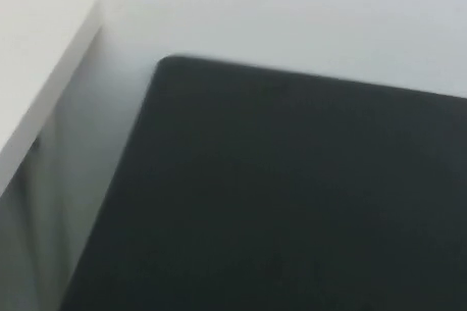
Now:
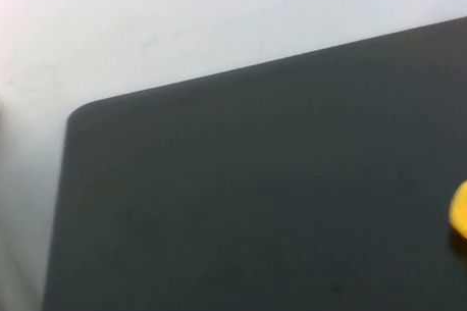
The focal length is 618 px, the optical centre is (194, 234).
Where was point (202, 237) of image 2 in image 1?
[254, 223]
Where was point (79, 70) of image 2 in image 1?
[186, 22]
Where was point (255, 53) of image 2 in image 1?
[354, 70]
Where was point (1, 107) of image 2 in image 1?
[101, 28]
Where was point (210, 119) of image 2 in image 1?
[293, 117]
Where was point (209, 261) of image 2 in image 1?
[254, 248]
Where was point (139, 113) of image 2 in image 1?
[227, 85]
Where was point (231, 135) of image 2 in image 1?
[308, 139]
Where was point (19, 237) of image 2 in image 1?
[65, 153]
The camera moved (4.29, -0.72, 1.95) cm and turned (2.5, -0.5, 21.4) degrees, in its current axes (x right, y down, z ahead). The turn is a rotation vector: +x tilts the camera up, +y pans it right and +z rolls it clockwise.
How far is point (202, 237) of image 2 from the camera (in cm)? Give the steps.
In image 1: (254, 223)
Lens distortion: small
Without the rotation = (254, 223) rotated by (-2.5, 0.5, -21.4) degrees = (256, 227)
Disparity in x = 256 - 202 = 54 px
Pixels from centre = 256 - 194 = 62 px
Depth = (focal length * move right - pixels from centre * move ahead) / disparity = (618 * 4.29 - 62 * 1.95) / 54 = (2651.22 - 120.9) / 54 = 2530.32 / 54 = 46.9 cm
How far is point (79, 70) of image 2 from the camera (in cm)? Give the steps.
In image 1: (186, 22)
Lens distortion: small
Without the rotation = (186, 22) rotated by (-2.5, 0.5, -21.4) degrees = (121, 67)
Disparity in x = 121 - 79 = 42 px
Pixels from centre = 121 - 194 = -73 px
Depth = (focal length * move right - pixels from centre * move ahead) / disparity = (618 * 4.29 - (-73) * 1.95) / 42 = (2651.22 - (-142.35)) / 42 = 2793.57 / 42 = 66.5 cm
